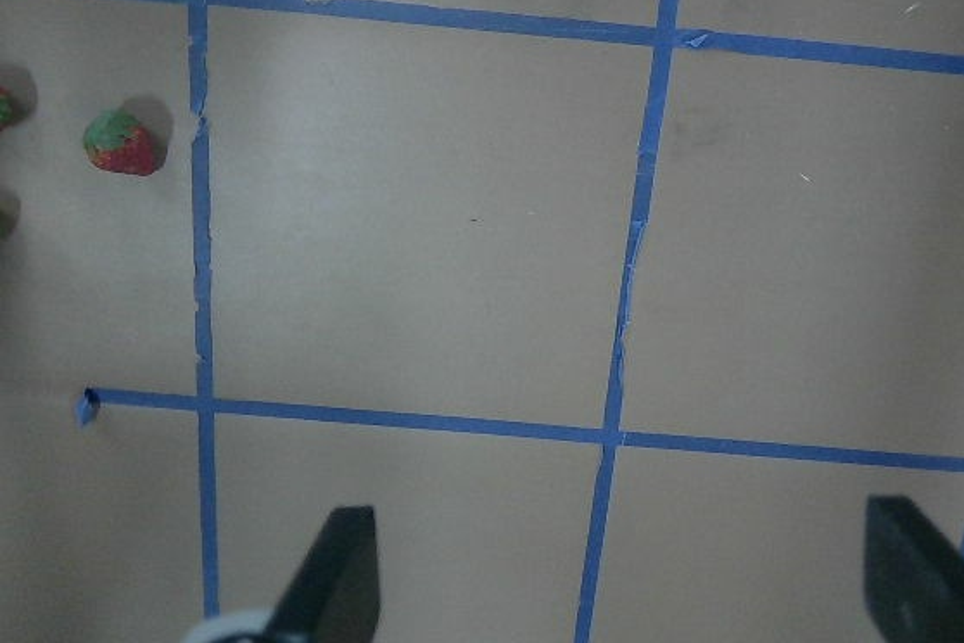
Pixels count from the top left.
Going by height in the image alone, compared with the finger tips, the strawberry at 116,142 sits higher.
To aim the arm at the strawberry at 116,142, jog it 236 millimetres left and 76 millimetres up.
